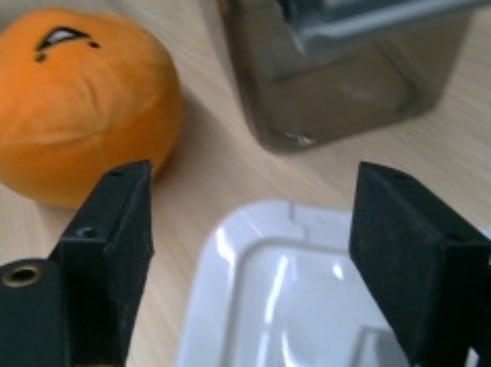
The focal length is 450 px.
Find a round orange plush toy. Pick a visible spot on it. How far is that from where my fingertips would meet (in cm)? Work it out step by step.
Where the fingertips would meet: at (244, 196), depth: about 11.2 cm
Round orange plush toy: at (73, 113), depth: about 21.2 cm
Forward = object depth - fingertip depth = 21.2 - 11.2 = 10.0 cm
Right of the fingertips: about -7.3 cm
Down from the fingertips: about -3.2 cm
Straight-line distance = sqrt(forward^2 + right^2 + down^2) = sqrt(10.0^2 + (-7.3)^2 + (-3.2)^2) = 12.8 cm
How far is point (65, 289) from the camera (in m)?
0.066
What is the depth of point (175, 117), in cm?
25.3
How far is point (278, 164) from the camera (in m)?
0.283
